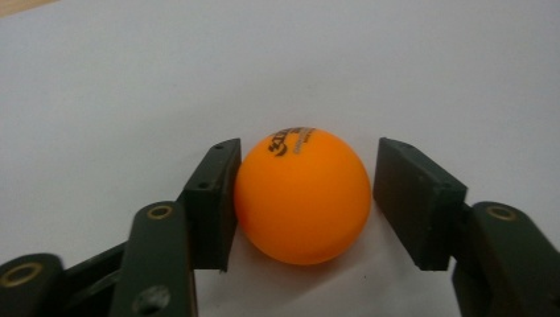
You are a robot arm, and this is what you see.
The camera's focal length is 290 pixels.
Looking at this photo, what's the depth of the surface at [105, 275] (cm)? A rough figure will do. I'd say 6cm.
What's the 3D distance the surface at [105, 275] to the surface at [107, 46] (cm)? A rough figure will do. Looks like 13cm.
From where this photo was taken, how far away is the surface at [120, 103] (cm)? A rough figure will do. I'd say 13cm.
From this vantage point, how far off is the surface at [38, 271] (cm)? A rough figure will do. It's about 5cm away.
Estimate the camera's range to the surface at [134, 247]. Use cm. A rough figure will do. Roughly 6cm from the viewpoint.
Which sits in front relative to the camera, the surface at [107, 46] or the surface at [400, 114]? The surface at [400, 114] is nearer the lens.
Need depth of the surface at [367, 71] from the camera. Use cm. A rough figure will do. That's 14cm.
